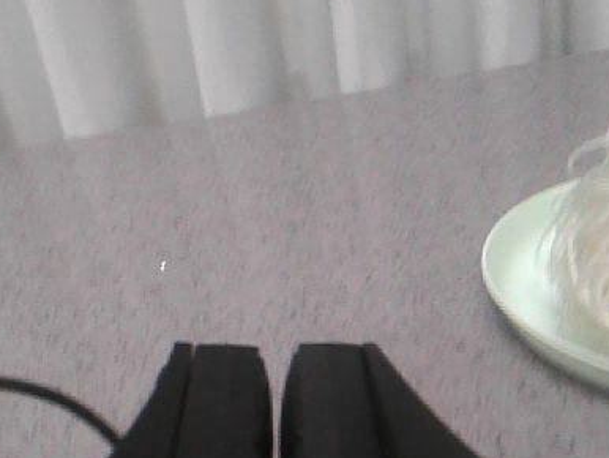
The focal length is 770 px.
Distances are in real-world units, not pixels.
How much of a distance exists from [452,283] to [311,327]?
0.074 meters

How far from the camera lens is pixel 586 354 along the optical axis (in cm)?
29.3

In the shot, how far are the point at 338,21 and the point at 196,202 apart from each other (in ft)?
0.793

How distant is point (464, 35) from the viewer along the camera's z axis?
0.697m

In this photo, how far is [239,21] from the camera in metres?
0.670

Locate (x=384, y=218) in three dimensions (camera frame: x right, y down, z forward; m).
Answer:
(0.047, -0.006, 0.459)

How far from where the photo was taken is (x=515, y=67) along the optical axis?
2.237 feet

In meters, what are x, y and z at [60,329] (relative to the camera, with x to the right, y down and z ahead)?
(-0.127, 0.052, 0.400)

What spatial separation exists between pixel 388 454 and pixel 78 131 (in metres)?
0.658

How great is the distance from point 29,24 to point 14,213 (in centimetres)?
19.2

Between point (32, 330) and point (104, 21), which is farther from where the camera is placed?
point (104, 21)

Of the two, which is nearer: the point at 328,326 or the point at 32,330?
the point at 328,326

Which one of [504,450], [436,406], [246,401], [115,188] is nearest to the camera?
[246,401]

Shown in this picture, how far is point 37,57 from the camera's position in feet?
2.204

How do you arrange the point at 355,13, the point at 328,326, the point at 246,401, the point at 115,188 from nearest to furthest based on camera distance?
the point at 246,401 < the point at 328,326 < the point at 115,188 < the point at 355,13

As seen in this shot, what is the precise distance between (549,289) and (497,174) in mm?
143

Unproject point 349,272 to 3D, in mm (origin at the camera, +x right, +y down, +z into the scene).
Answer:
(24, 23, 409)

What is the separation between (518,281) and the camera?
36.7 centimetres

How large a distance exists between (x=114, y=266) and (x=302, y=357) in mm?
362

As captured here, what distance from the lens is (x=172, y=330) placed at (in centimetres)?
38.3

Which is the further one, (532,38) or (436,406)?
(532,38)

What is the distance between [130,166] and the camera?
0.608 meters

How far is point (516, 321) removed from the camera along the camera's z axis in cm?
31.7
